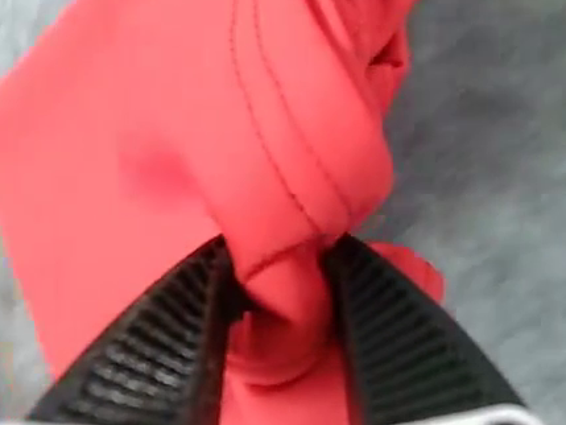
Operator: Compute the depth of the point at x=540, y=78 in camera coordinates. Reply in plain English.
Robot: Estimated at 16.4 cm.
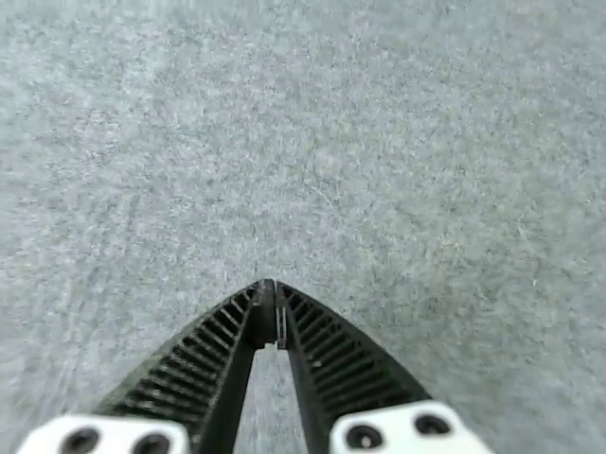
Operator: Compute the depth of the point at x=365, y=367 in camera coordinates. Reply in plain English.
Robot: Estimated at 9.1 cm.
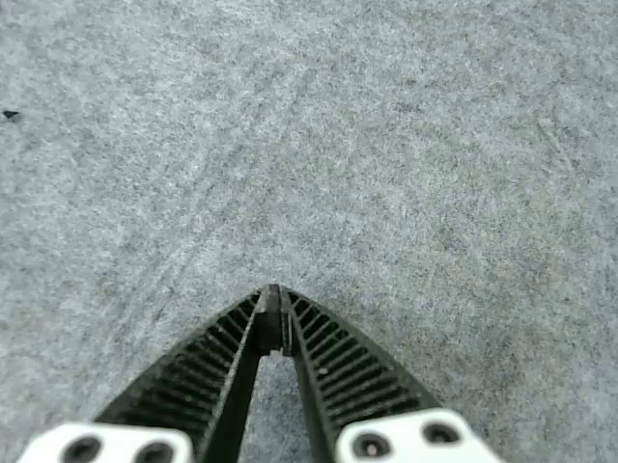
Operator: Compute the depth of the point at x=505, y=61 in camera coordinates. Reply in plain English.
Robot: Estimated at 19.5 cm.
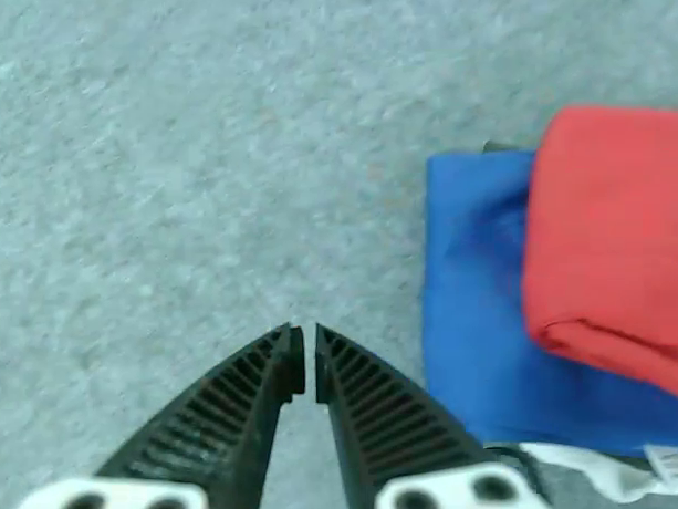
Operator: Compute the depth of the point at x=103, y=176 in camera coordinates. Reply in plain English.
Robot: Estimated at 31.5 cm.
